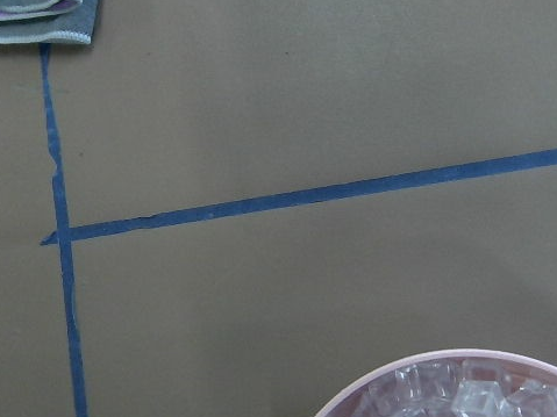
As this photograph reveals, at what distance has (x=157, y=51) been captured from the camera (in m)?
0.404

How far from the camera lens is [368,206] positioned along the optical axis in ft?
1.199

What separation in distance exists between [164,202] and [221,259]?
0.060 metres

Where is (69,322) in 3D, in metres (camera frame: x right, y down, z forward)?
(-0.154, 0.084, 0.406)

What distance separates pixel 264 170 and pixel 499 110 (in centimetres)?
16.5

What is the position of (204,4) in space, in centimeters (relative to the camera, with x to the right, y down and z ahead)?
(-5.4, -15.0, 39.9)

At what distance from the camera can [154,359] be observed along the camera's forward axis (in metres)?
0.390

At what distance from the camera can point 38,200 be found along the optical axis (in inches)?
16.39

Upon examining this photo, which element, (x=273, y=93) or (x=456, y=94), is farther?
(x=273, y=93)

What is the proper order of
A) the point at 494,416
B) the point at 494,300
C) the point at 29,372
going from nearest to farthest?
1. the point at 494,416
2. the point at 494,300
3. the point at 29,372

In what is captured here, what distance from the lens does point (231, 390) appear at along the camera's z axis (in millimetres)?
377

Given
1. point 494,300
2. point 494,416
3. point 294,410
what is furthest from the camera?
point 294,410

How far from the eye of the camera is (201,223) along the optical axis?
38.9 cm

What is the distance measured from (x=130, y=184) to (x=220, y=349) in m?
0.137

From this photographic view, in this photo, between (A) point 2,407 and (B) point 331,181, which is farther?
(A) point 2,407

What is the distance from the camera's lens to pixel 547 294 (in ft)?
1.109

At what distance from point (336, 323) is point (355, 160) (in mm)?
112

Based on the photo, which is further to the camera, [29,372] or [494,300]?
[29,372]

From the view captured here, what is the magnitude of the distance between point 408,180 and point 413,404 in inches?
5.70

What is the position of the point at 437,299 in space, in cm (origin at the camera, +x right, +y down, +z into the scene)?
(10.6, 6.0, 35.2)

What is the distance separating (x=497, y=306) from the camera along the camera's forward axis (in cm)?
34.4

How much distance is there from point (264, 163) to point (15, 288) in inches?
8.33

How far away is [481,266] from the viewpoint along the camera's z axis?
1.140ft
